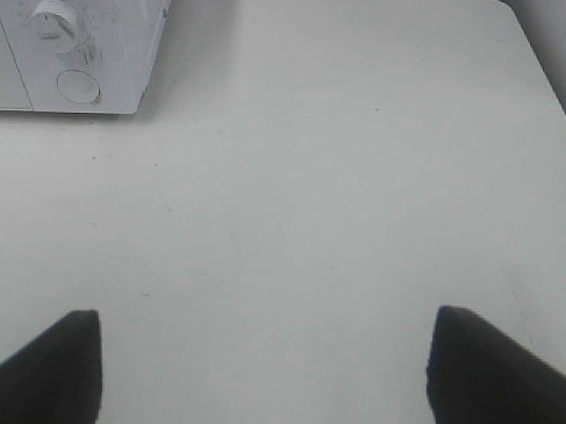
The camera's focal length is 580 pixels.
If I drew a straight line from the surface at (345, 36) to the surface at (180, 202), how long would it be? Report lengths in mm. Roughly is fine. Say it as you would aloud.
Two hundred ninety-two millimetres
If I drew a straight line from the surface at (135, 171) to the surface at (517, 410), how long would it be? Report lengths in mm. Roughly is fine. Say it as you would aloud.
Four hundred thirty-seven millimetres
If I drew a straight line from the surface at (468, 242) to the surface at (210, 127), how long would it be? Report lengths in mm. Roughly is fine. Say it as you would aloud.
Two hundred forty-four millimetres
